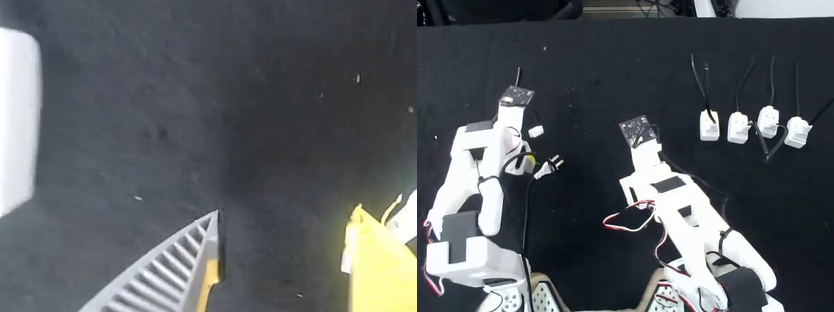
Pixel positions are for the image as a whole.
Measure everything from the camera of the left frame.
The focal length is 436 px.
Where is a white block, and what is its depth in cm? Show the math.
Location: (0, 122)
Opposite edges: (6, 28), (6, 214)
Size in the image = 214 - 28 = 186 px
Physical size ~ 5.1 cm
Depth = focal length * physical size / size in the image = 436 * 5.1 / 186 = 12.0 cm
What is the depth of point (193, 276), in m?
0.10
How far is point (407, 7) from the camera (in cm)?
11.4
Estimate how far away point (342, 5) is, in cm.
11.5
